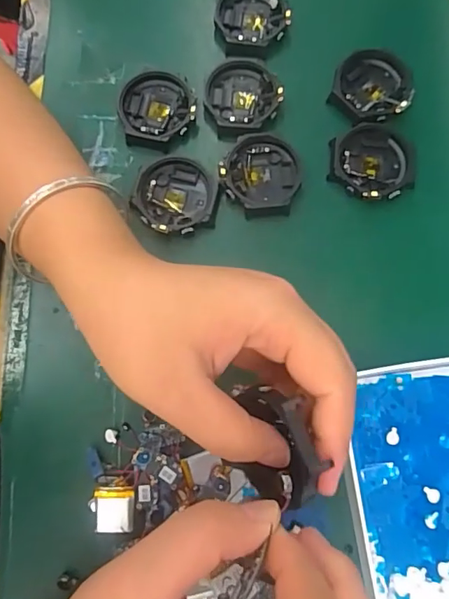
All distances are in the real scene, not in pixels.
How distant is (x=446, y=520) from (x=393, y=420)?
0.189 ft

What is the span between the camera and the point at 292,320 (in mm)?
172

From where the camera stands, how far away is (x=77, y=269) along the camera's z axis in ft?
0.651

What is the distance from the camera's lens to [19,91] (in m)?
0.261

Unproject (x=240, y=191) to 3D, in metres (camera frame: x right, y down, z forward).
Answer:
(0.010, -0.067, 0.296)

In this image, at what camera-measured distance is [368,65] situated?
0.319m

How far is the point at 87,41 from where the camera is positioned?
327 mm

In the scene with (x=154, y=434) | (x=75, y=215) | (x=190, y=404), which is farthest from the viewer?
(x=154, y=434)

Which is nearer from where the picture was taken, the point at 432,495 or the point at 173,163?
the point at 432,495

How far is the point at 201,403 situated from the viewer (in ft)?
0.569

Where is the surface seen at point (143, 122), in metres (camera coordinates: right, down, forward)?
(-0.053, -0.115, 0.311)

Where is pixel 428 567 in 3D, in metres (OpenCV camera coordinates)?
(0.108, 0.142, 0.253)

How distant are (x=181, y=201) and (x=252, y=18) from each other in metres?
0.141

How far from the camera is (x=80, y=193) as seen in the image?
0.722ft

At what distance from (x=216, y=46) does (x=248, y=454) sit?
0.899ft

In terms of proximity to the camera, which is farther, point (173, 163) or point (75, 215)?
point (173, 163)

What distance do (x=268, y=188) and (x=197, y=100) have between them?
7.3 centimetres

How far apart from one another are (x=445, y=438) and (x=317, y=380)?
0.138m

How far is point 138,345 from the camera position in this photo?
178 millimetres

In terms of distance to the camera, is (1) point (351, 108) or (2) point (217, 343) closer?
(2) point (217, 343)

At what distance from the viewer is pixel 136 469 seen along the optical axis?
0.842ft

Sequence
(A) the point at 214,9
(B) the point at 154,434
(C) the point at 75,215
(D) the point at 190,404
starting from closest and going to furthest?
(D) the point at 190,404 < (C) the point at 75,215 < (B) the point at 154,434 < (A) the point at 214,9

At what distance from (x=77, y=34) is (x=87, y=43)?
1.2 centimetres
